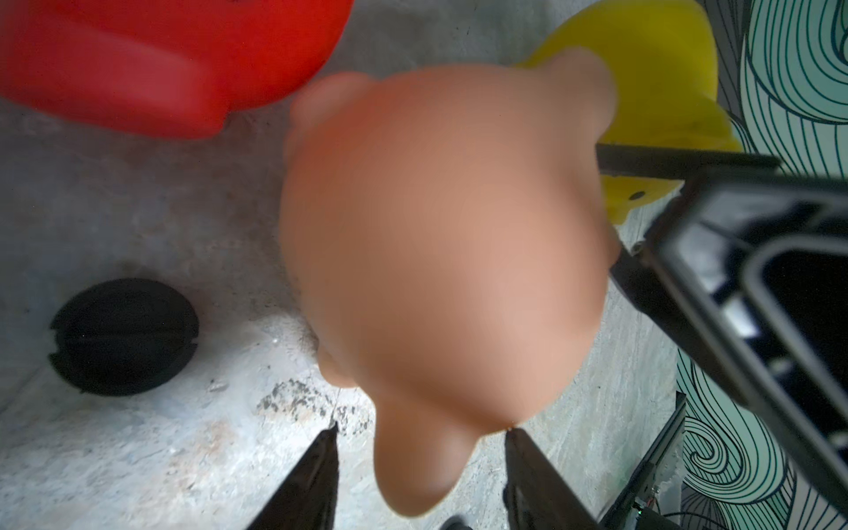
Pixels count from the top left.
What left-right and up-down translation of the end effector aligns it with the yellow piggy bank at (652,59), leaving depth alone, in centimeters?
Right by 11.8 cm / up by 11.0 cm.
What is the depth gap between the gripper fingertips and the yellow piggy bank at (652,59), along the approach direction only, in centimeters?
Approximately 11.5 cm.
